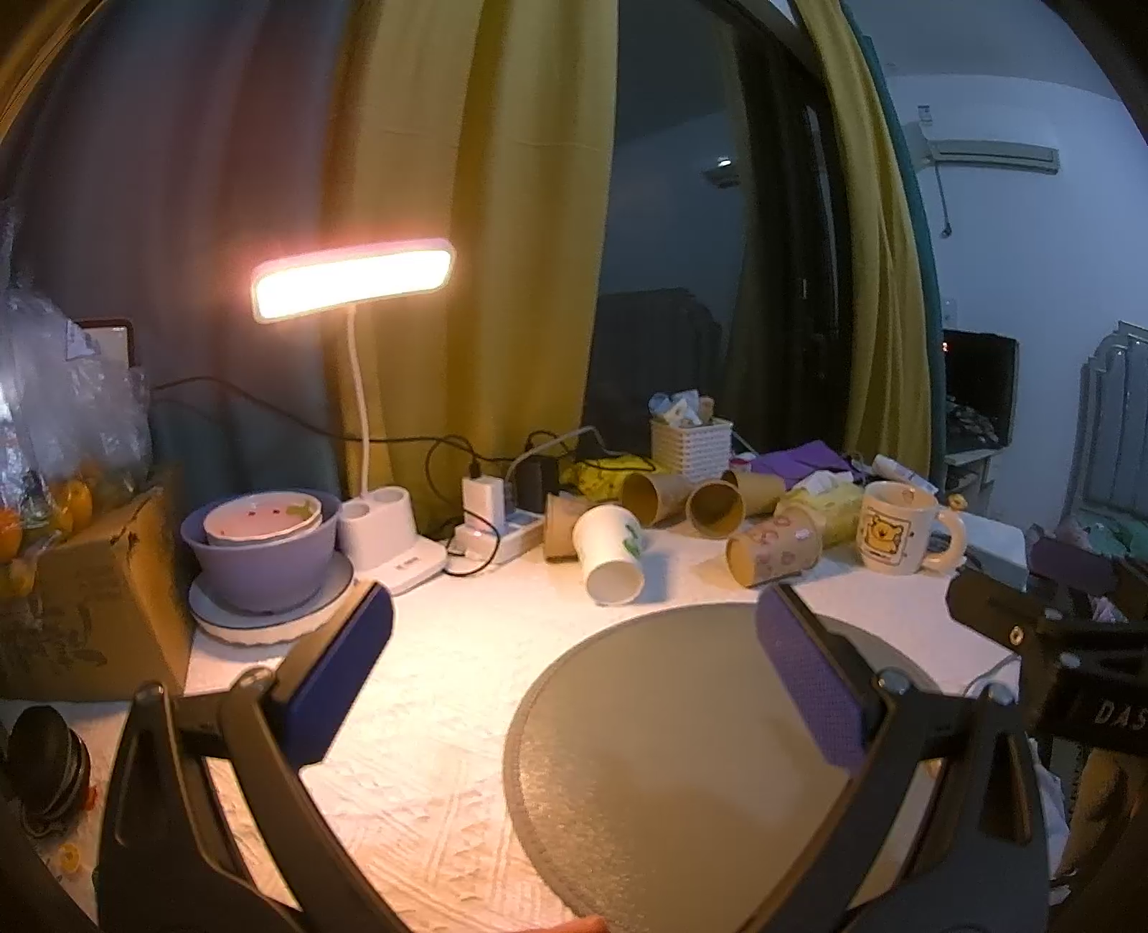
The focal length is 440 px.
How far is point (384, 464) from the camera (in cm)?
45.2
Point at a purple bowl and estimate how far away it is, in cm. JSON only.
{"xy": [280, 575], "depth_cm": 29.5}
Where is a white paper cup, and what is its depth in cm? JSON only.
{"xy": [608, 536], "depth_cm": 40.4}
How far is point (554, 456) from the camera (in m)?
0.569
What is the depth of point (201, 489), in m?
0.356
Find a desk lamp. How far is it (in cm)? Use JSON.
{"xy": [308, 283], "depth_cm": 23.9}
